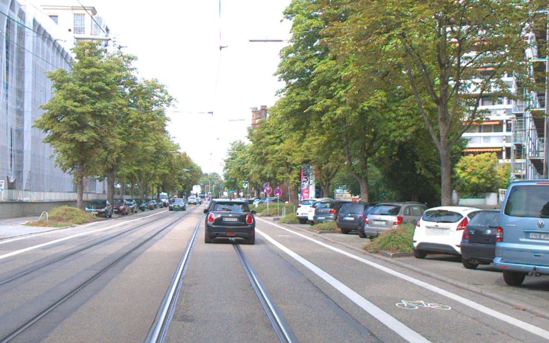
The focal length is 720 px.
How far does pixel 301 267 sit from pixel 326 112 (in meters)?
19.5

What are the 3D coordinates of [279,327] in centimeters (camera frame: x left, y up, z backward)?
(-6, -176, -850)

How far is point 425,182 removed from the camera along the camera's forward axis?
147 ft

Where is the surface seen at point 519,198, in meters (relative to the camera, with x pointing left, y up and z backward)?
(-4.57, -0.49, -13.75)

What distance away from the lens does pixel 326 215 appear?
39.9 m

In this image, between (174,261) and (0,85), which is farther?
(0,85)

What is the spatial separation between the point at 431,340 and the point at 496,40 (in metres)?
16.7

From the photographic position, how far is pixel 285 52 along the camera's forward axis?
37922 millimetres

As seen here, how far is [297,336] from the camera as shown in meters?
8.00

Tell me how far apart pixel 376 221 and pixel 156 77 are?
3848cm

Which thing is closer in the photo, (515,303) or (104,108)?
(515,303)

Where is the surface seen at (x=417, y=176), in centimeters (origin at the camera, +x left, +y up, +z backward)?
(-842, -32, -4334)

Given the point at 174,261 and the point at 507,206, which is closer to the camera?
the point at 507,206

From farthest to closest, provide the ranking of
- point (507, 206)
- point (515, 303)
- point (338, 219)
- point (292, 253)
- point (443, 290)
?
point (338, 219) → point (292, 253) → point (507, 206) → point (443, 290) → point (515, 303)

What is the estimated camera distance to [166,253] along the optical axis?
60.8ft

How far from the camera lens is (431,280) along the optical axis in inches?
572

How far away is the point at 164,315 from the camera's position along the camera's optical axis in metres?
9.20

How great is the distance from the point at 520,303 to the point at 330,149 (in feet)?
102

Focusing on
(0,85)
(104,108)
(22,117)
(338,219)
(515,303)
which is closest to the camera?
(515,303)

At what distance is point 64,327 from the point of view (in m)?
8.12

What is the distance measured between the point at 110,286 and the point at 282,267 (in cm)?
497

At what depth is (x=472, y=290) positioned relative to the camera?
42.9 ft

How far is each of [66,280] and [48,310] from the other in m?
3.48
